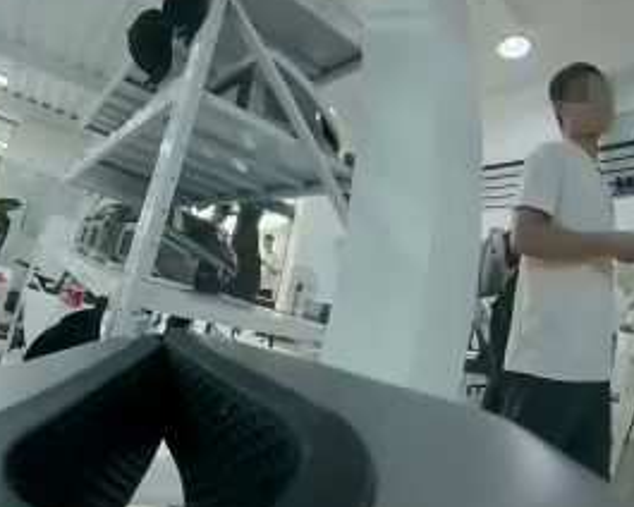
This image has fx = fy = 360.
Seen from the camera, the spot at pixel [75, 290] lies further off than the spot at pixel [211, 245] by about 0.26 metres.
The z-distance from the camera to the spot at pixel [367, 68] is 0.90 metres.
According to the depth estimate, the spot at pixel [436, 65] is 0.78 metres from the camera.
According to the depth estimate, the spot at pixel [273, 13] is 0.89 metres from the camera.
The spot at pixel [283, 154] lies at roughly 0.93 metres from the camera.
